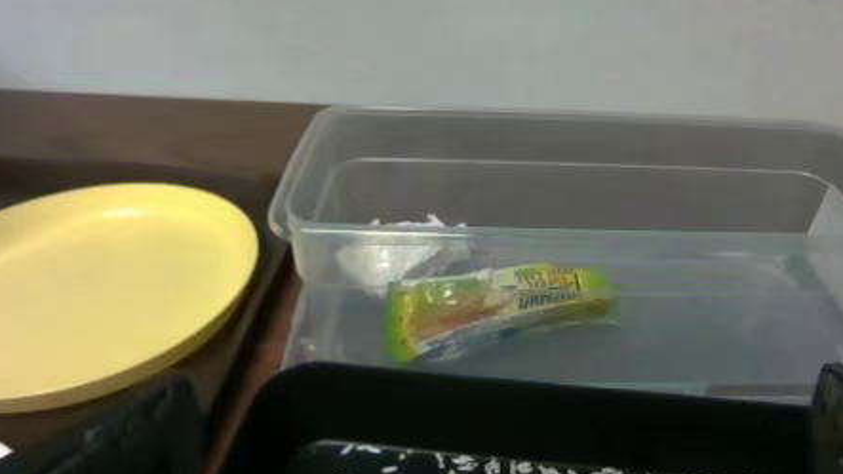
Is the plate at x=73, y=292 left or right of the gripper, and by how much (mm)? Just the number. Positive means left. 241
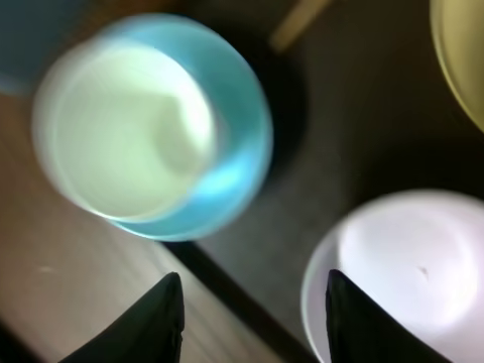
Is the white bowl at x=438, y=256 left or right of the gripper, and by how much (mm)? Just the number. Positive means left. -108
